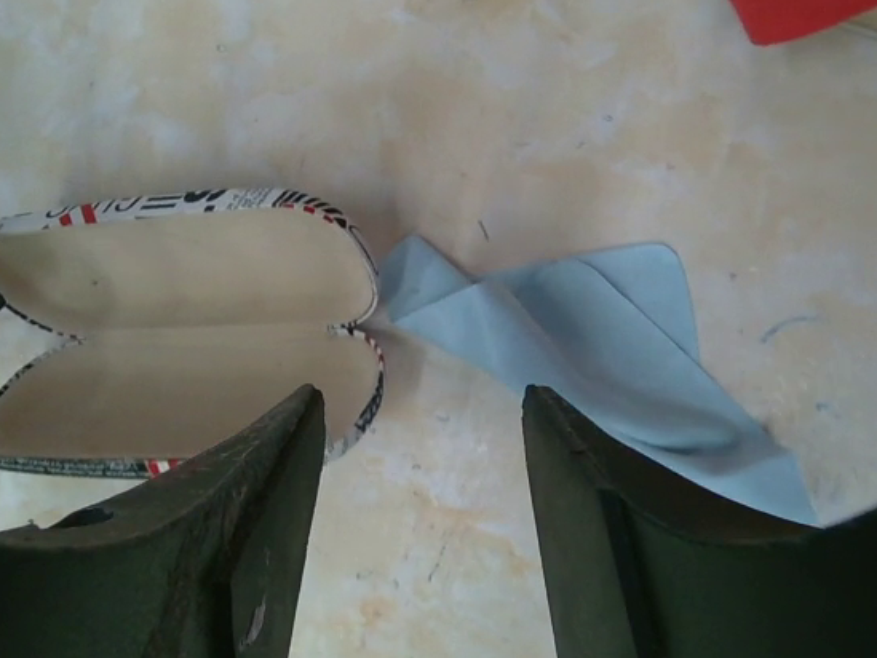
Report fingertip-to-light-blue cloth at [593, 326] range. Measure in inches. -> 3.4 inches
